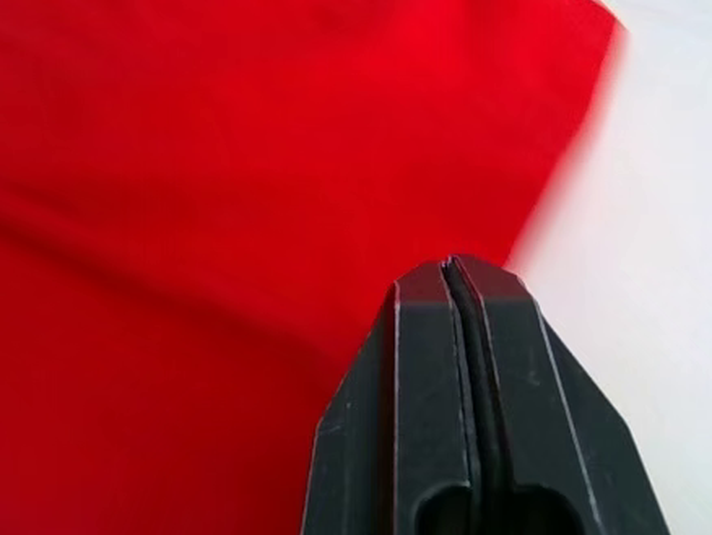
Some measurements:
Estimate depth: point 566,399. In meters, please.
0.06

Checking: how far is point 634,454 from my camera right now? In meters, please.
0.06

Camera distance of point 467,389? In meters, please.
0.06

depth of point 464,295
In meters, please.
0.08

